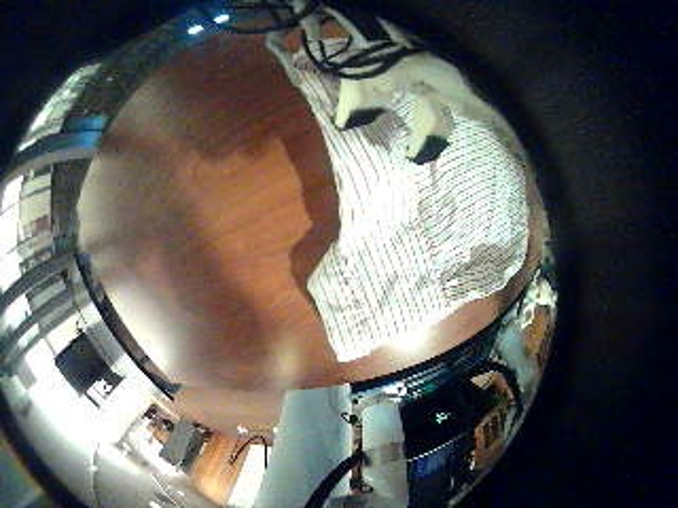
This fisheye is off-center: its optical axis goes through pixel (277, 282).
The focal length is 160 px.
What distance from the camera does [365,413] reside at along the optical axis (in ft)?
0.89

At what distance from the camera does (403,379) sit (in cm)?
24.5

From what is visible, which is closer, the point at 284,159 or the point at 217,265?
the point at 284,159

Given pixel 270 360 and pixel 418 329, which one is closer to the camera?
pixel 418 329

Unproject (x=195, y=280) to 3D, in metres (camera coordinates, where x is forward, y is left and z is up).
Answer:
(0.186, 0.100, 0.001)

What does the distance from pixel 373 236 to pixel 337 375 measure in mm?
201

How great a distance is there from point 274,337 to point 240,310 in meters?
0.06

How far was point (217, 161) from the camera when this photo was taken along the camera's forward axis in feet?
0.41

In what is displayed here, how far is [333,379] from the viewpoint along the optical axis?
208 mm

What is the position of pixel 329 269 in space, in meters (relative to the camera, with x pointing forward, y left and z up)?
(0.113, -0.039, 0.009)

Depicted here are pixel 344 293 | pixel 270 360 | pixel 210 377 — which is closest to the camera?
pixel 344 293

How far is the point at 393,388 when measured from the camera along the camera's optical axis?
10.01 inches

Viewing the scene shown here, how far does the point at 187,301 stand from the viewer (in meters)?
0.20

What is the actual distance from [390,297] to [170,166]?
251 millimetres

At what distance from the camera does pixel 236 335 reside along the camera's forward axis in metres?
0.21

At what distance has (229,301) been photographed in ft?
0.61

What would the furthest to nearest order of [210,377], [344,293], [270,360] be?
1. [210,377]
2. [270,360]
3. [344,293]

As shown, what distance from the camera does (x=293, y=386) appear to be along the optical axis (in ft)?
0.76

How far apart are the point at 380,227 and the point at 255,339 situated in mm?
188

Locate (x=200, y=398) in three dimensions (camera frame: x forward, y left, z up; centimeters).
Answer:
(233.9, 140.7, -218.9)

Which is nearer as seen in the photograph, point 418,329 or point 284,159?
point 284,159

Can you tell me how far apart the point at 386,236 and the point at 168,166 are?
22.9 centimetres

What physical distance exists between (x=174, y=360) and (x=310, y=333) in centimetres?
31.7
